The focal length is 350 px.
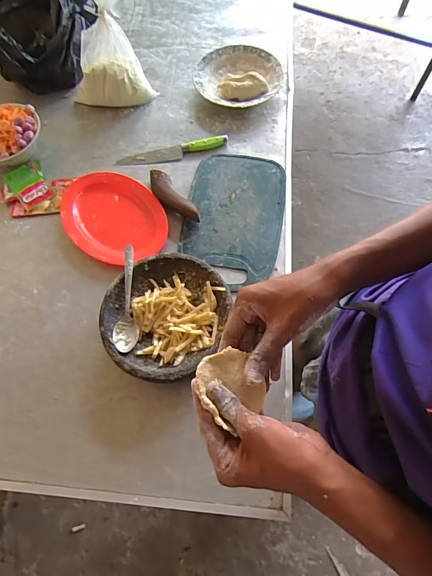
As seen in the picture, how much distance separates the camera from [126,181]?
67.5cm

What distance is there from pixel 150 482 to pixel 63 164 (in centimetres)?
60.5

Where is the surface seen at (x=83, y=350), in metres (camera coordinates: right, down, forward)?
(-0.215, 0.100, 0.578)

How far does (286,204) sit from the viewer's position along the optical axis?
0.679 metres

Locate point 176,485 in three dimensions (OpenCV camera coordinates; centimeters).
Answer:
(-5.5, 27.3, 50.1)

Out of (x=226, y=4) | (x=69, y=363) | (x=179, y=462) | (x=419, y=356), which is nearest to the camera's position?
(x=419, y=356)

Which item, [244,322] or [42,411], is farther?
[42,411]

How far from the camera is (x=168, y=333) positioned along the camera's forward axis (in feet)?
1.750

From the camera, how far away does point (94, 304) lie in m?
0.607

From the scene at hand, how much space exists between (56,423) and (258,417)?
14.43 inches

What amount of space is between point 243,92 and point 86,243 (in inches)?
18.18

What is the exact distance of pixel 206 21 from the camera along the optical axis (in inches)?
33.67

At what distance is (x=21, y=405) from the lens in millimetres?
551

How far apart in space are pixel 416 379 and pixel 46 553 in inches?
50.68

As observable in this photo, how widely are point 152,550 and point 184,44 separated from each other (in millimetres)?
1426

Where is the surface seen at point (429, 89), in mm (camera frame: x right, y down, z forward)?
(1078, -1007, 1720)

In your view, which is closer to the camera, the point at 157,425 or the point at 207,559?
the point at 157,425

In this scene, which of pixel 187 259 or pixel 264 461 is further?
pixel 187 259

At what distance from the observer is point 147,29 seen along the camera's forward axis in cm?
83.6

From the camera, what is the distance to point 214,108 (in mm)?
748

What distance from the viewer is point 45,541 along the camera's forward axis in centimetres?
110.7

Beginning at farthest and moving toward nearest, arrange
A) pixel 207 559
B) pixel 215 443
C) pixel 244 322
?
pixel 207 559, pixel 244 322, pixel 215 443

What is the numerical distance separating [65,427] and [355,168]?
1.568m
